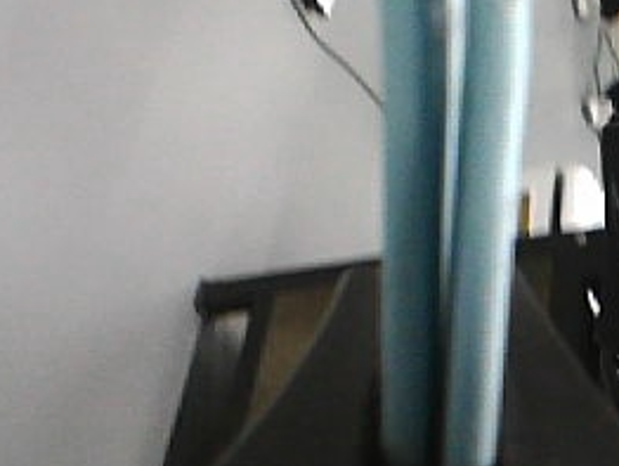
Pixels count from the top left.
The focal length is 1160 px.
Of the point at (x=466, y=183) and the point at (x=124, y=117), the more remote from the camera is the point at (x=124, y=117).
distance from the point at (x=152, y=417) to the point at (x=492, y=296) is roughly 1.58 metres
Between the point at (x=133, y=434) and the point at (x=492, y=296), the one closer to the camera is the point at (x=492, y=296).
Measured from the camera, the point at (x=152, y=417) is 1.64 metres away.
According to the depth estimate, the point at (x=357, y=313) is 0.10 metres from the camera.
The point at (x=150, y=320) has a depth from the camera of 1.66 metres.
